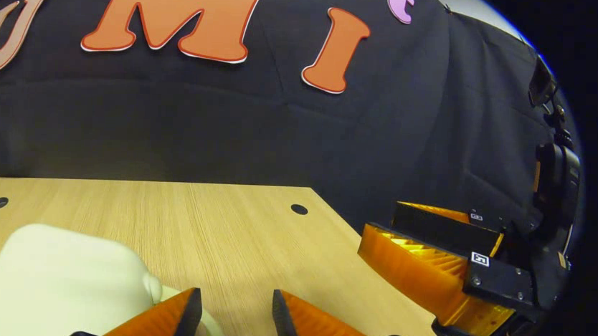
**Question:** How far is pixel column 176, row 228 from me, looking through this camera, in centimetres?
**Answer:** 40.3

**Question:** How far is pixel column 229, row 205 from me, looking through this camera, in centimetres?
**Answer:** 56.0

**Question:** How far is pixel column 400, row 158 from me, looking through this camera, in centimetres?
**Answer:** 73.2

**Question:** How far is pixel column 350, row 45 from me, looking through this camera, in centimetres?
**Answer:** 53.8

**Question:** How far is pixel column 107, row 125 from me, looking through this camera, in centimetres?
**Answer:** 36.7

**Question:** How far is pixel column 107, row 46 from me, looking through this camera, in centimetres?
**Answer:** 27.2

